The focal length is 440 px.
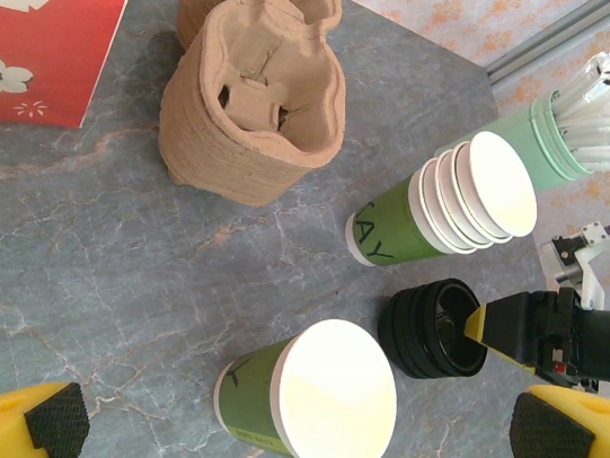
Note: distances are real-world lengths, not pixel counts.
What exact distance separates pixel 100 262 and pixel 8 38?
14.5 cm

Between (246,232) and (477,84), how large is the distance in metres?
0.574

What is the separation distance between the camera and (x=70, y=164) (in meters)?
0.310

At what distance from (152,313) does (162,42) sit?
9.40 inches

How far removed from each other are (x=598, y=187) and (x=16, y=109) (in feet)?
2.546

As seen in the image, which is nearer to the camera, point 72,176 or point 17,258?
point 17,258

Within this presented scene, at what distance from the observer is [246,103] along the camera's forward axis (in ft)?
1.037

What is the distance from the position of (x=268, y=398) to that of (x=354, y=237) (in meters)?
0.228

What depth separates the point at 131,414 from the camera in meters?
0.284

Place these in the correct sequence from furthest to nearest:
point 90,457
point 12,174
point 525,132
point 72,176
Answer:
point 525,132, point 72,176, point 12,174, point 90,457

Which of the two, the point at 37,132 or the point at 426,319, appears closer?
the point at 37,132

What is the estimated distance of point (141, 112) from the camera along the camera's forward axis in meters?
0.357

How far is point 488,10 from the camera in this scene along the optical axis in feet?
2.301

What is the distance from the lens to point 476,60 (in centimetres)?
81.7

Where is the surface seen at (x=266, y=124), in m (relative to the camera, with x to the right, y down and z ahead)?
(-0.028, -0.075, 0.322)

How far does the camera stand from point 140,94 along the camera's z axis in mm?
361

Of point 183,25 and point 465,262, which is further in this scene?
point 465,262

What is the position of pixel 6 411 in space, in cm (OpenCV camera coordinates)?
(-5.2, 3.2, 7.4)

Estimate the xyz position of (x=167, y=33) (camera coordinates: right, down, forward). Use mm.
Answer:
(-123, -175, 397)

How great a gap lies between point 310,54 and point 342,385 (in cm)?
22.6

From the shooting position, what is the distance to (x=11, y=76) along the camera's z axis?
245 millimetres

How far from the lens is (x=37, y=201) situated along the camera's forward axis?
289 millimetres

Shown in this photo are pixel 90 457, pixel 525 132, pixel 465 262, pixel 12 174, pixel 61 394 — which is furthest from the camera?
pixel 465 262
